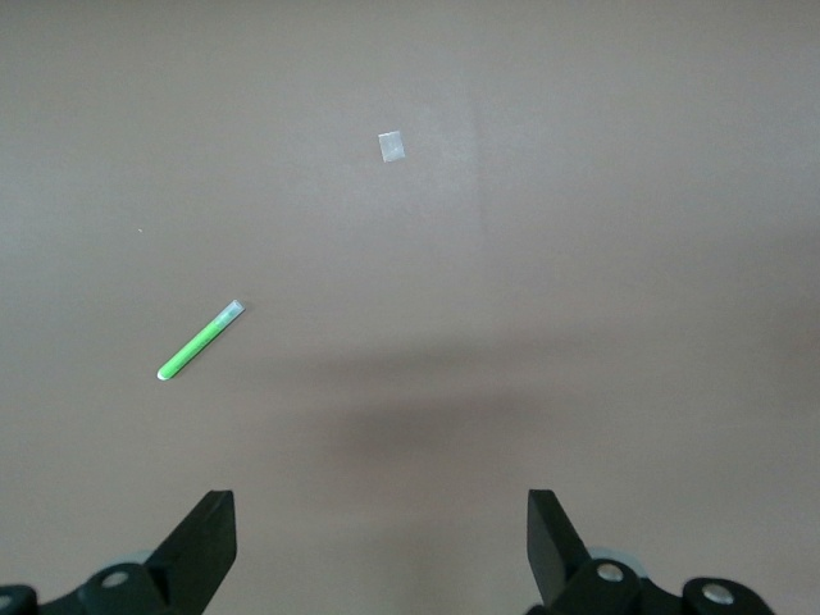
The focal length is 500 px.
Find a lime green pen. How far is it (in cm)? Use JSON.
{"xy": [214, 327], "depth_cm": 57.8}
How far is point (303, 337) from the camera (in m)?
0.581
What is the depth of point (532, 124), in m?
0.537
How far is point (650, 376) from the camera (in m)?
0.575
